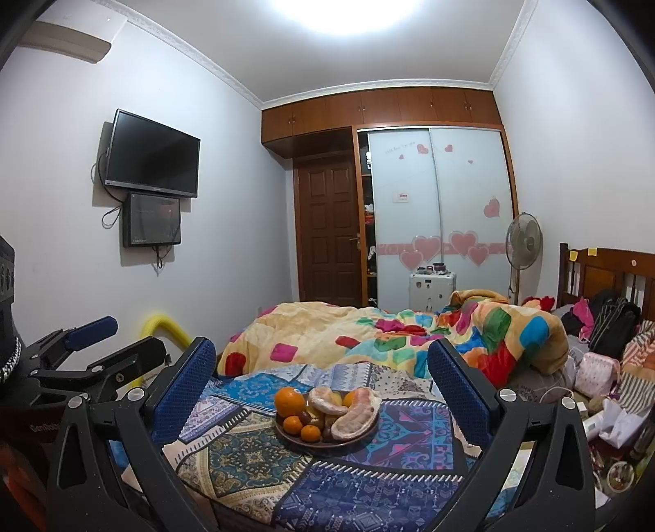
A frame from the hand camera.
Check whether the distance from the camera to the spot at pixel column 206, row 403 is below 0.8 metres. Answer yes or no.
Yes.
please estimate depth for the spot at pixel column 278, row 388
The depth is 0.56 metres.
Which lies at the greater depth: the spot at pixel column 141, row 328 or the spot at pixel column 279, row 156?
The spot at pixel column 279, row 156, it's more distant.
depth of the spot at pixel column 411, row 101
It's roughly 1.96 metres from the lens.
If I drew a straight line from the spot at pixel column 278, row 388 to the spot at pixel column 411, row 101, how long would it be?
2.60 metres or so.
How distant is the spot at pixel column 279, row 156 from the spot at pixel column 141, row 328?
Just about 2.57 metres.
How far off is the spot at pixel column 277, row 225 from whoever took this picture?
Estimated at 2.88 metres.
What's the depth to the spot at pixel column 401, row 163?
Looks like 2.13 metres.
